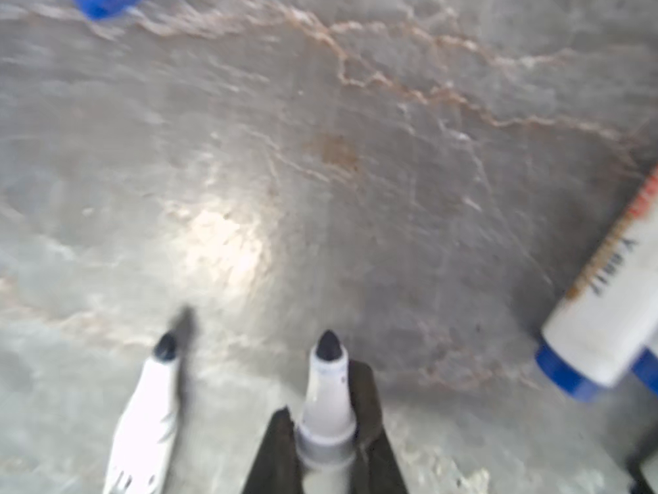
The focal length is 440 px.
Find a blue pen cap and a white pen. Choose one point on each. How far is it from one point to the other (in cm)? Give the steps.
Blue pen cap: pixel (556, 368), depth ≈ 8.5 cm
White pen: pixel (144, 437), depth ≈ 10.1 cm
Offset in the image plane ≈ 8.8 cm
Depth offset = 10.1 - 8.5 = 1.6 cm
Distance = sqrt(offset in the image plane^2 + depth offset^2) = sqrt(8.8^2 + 1.6^2) = 8.9 cm
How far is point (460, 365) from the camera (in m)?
0.099
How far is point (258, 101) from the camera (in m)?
0.089
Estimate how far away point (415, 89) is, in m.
0.085
